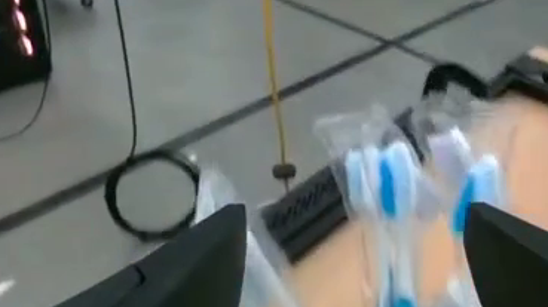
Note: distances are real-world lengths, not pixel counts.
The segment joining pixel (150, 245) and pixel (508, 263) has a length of 1.5 meters.
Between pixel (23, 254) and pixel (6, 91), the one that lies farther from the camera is pixel (6, 91).
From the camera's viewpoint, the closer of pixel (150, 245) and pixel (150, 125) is pixel (150, 245).
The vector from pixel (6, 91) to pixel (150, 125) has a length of 0.7 meters.
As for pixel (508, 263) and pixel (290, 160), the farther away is pixel (290, 160).
